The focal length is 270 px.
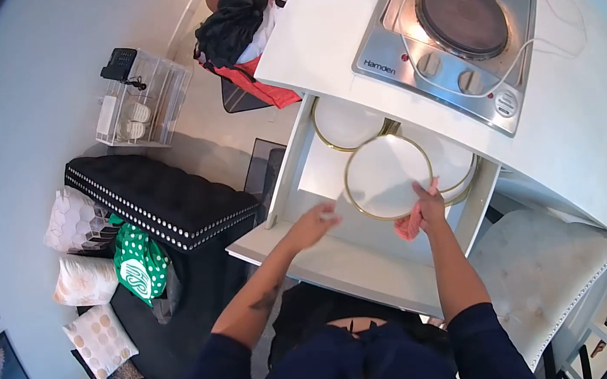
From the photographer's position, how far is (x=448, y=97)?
0.35m

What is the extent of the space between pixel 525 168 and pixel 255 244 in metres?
0.59

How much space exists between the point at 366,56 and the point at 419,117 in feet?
0.42

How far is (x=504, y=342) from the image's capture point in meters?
0.23

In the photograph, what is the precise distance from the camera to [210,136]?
1401 mm

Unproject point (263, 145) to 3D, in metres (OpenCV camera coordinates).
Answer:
(-0.204, -0.220, 1.310)

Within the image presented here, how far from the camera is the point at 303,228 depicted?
481mm

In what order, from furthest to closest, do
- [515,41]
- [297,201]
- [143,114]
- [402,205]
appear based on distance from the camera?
[143,114] → [297,201] → [402,205] → [515,41]

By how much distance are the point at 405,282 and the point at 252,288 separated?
1.213ft

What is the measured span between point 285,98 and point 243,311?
3.431ft

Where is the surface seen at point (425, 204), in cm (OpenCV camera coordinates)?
(25.5, 3.0, 51.5)

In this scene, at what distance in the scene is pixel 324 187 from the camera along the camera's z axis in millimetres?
810

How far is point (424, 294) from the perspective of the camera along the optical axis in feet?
1.74

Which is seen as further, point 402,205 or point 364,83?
point 402,205

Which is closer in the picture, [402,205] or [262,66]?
[262,66]

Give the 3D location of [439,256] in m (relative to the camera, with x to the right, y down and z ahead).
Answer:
(0.247, 0.122, 0.430)

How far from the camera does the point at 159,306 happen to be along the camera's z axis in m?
0.90

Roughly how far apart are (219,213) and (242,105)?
25.15 inches

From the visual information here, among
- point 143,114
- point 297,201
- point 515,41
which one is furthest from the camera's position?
point 143,114

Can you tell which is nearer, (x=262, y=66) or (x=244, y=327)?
(x=244, y=327)

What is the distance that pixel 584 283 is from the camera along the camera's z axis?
0.28 meters

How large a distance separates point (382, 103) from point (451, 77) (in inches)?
4.74

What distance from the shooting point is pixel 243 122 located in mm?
1344
